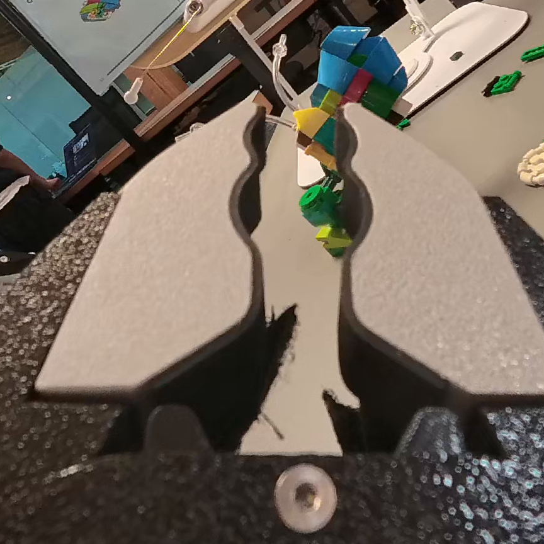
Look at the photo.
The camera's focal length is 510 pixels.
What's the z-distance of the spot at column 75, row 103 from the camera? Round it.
4.42 meters.
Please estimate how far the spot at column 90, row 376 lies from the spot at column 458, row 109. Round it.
0.32 meters.
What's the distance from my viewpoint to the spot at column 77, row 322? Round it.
0.08 meters.
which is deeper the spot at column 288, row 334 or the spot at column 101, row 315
The spot at column 288, row 334.
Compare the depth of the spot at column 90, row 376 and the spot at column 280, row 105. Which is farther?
The spot at column 280, row 105.
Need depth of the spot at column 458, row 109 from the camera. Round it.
0.32 meters.
